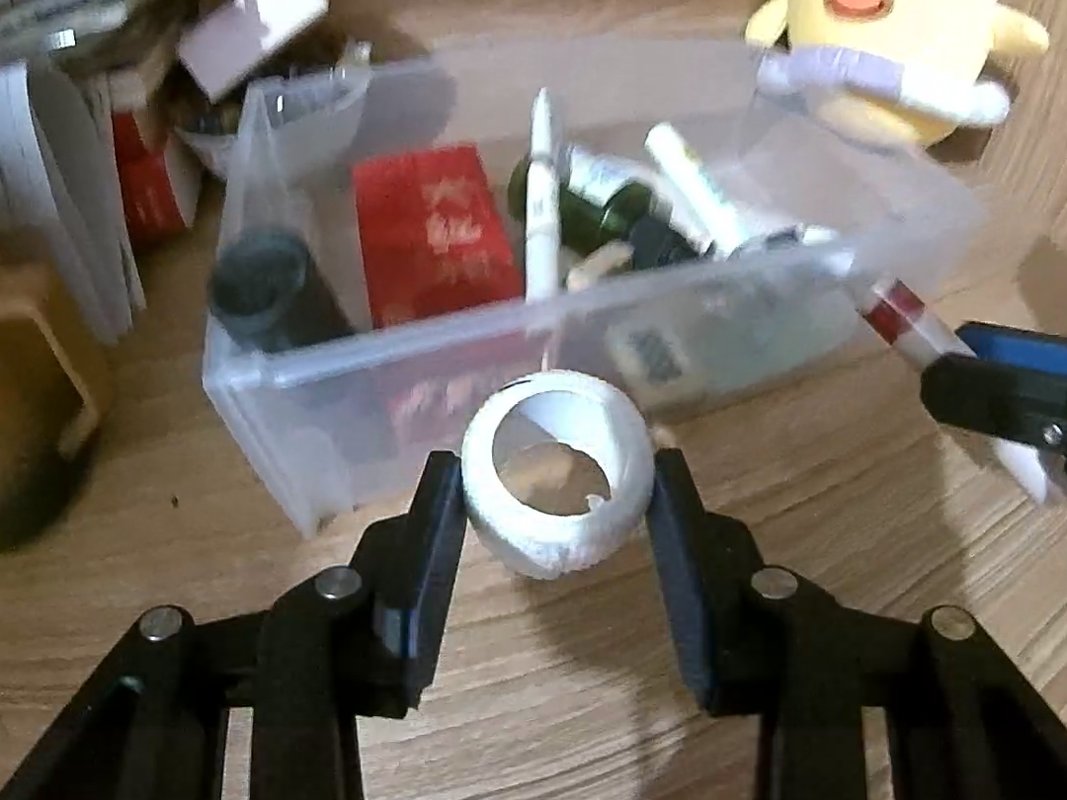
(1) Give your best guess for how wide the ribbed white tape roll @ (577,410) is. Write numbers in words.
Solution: Thirty-six millimetres.
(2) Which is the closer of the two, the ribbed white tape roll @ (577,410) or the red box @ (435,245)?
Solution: The ribbed white tape roll.
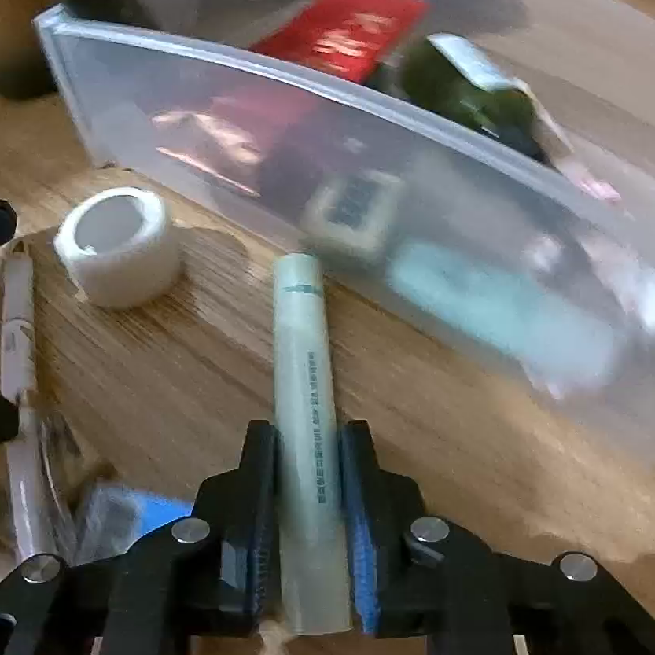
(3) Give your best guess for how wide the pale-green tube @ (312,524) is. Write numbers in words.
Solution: Fourteen millimetres.
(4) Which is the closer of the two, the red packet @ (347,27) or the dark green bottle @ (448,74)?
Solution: The dark green bottle.
